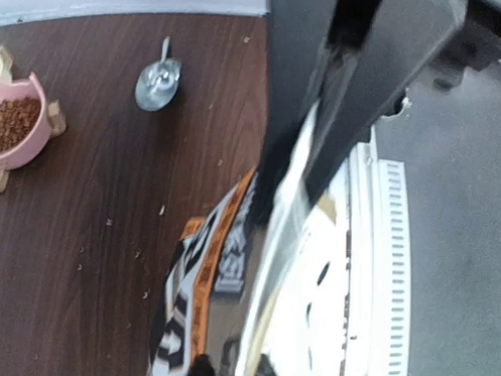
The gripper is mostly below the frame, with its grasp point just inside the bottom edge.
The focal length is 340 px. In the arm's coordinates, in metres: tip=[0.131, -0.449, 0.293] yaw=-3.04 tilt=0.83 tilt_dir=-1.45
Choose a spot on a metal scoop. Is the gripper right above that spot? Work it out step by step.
Metal scoop: pixel (156, 85)
Going straight down, the gripper lands at: (236, 342)
Error right in the picture ≈ -0.104 m
Error up in the picture ≈ 0.313 m
Picture right, in the arm's axes = (cos(yaw), sin(yaw)) = (cos(-3.04), sin(-3.04)) = (-0.995, -0.101)
Picture up, in the arm's axes = (-sin(yaw), cos(yaw)) = (0.101, -0.995)
Move = error right · picture right + error up · picture up = -0.104 · (-0.995, -0.101) + 0.313 · (0.101, -0.995) = (0.135, -0.301) m
New position = tip + move = (0.131, -0.449) + (0.135, -0.301) = (0.266, -0.750) m
Length of the move = √(0.135² + (-0.301)²) = 0.330 m
Lined up (within 0.02 m)? 0.330 ≥ 0.02, so no
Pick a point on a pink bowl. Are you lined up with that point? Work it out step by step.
Pink bowl: pixel (13, 158)
Going straight down, the gripper lands at: (236, 342)
Error right in the picture ≈ -0.295 m
Error up in the picture ≈ 0.206 m
Picture right, in the arm's axes = (cos(yaw), sin(yaw)) = (cos(-3.04), sin(-3.04)) = (-0.995, -0.101)
Picture up, in the arm's axes = (-sin(yaw), cos(yaw)) = (0.101, -0.995)
Move = error right · picture right + error up · picture up = -0.295 · (-0.995, -0.101) + 0.206 · (0.101, -0.995) = (0.314, -0.175) m
New position = tip + move = (0.131, -0.449) + (0.314, -0.175) = (0.445, -0.624) m
Length of the move = √(0.314² + (-0.175)²) = 0.359 m
Lined up (within 0.02 m)? 0.359 ≥ 0.02, so no
